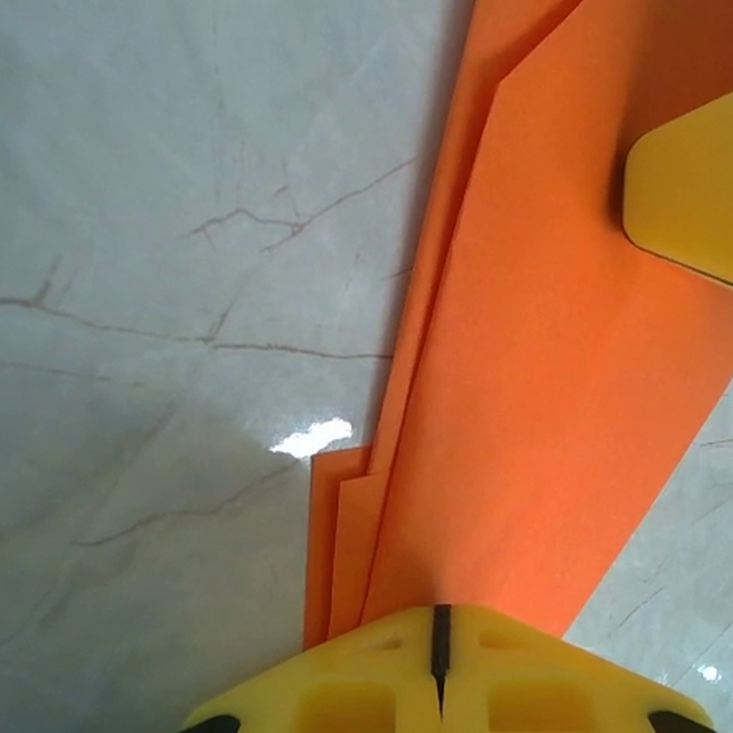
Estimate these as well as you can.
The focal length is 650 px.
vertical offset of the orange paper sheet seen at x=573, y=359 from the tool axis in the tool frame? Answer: up: 0.034 m
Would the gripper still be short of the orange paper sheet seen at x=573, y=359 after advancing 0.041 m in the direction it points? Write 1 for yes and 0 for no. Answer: 0
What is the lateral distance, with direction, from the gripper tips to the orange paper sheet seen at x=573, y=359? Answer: right: 0.020 m
